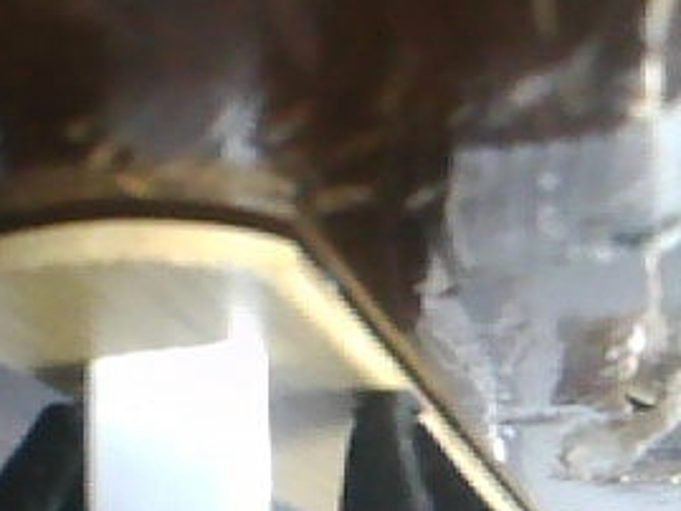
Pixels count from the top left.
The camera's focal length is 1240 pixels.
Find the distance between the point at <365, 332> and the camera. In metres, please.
Roughly 0.113 m from the viewpoint.
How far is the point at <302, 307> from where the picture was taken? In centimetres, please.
Depth: 10.0 cm.
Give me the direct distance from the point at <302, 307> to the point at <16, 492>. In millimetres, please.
Roughly 27 mm.
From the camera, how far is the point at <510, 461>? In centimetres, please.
About 18.6 cm.
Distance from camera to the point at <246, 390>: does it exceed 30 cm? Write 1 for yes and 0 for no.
0
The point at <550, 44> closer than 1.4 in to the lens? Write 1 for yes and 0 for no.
0
